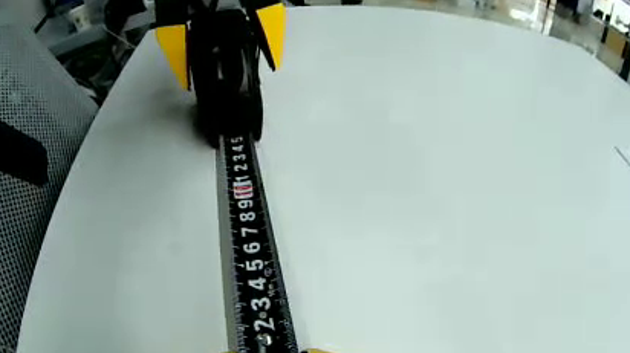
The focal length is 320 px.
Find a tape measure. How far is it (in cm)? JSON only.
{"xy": [262, 317], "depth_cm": 12.8}
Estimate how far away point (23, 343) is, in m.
0.130
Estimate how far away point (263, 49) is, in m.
0.220
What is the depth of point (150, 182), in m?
0.210
